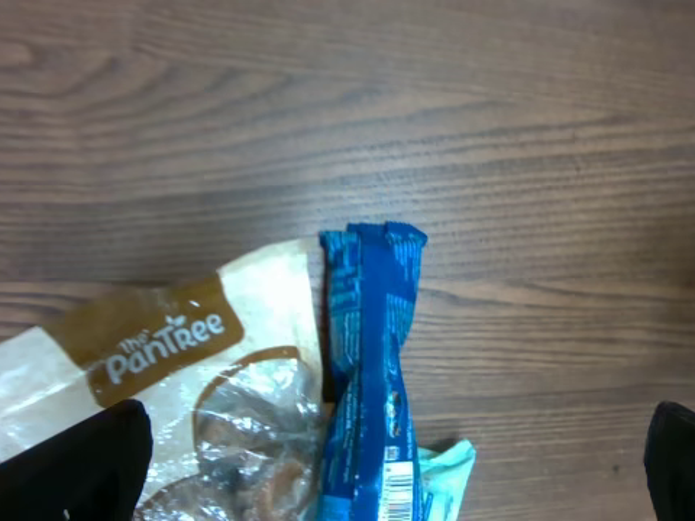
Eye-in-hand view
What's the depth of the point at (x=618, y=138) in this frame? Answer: 31.7 cm
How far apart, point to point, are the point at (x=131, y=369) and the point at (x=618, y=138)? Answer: 33.4 cm
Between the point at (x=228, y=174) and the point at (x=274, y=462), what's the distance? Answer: 15.8 cm
